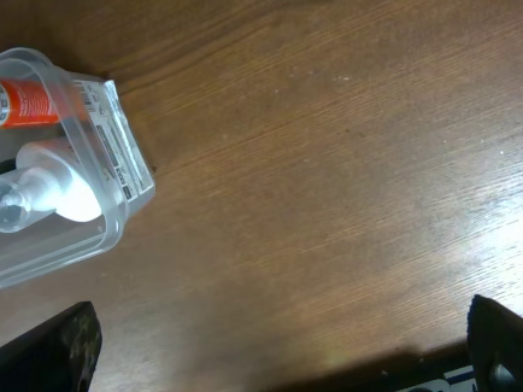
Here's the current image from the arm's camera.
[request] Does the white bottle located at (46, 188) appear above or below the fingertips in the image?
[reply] Above.
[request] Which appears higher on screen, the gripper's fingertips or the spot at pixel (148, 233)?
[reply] The spot at pixel (148, 233).
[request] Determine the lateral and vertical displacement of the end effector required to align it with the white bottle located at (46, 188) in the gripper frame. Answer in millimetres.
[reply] Left 126 millimetres and down 24 millimetres.
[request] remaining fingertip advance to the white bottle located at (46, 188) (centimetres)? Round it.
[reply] 12 centimetres.
